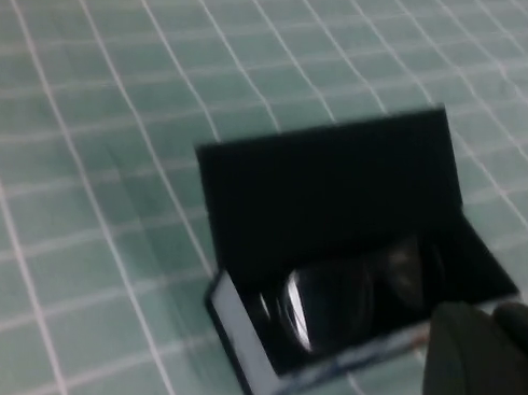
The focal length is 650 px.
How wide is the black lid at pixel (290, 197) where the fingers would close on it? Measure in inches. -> 2.6 inches
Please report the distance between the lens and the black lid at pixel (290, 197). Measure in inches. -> 13.0 inches
